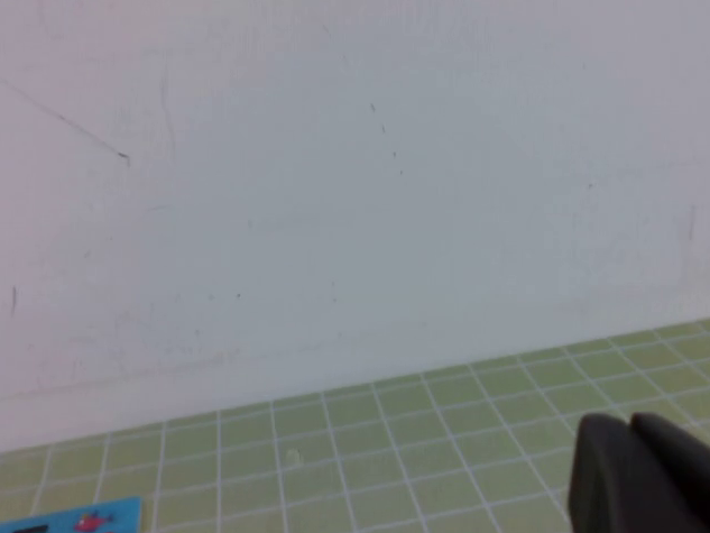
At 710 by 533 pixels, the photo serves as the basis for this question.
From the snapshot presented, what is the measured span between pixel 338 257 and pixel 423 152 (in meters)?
0.115

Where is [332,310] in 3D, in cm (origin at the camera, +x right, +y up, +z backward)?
(-2.0, -3.9, -60.5)

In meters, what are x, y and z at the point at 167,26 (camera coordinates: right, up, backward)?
(-0.135, 0.173, -0.493)

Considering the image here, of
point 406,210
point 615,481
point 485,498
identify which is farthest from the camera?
point 406,210

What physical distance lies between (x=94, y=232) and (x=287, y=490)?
25.3 centimetres

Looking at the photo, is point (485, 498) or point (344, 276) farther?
point (344, 276)

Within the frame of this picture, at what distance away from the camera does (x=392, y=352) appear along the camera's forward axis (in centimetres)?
63.3

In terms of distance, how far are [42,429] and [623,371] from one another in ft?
1.705

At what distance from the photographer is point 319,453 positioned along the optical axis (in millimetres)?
553

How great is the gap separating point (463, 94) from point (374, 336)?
226 mm

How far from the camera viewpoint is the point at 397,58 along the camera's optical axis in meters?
0.531

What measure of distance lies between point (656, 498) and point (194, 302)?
0.522 m

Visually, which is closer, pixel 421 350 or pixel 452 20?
pixel 452 20

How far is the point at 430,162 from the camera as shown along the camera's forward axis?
56.8 centimetres

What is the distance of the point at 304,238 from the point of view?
22.56 inches

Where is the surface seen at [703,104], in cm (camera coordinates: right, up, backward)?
(30.1, 14.0, -59.6)

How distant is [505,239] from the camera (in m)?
0.610

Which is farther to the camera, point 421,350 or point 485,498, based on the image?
point 421,350

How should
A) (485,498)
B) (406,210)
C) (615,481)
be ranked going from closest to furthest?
(615,481), (485,498), (406,210)

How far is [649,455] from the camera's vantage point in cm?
9.6

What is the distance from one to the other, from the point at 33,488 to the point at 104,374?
0.104 meters

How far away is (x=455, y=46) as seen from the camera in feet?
1.761

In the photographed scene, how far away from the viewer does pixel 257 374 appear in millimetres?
615
